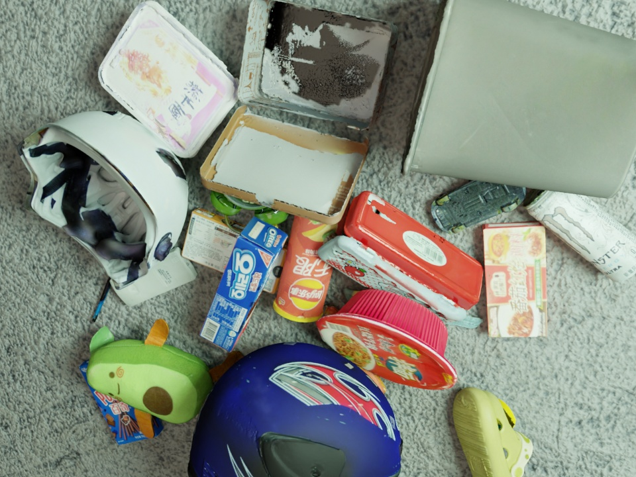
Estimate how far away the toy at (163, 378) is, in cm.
94.5
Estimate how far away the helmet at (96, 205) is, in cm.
81.3
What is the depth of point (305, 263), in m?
0.785
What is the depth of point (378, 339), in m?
0.765
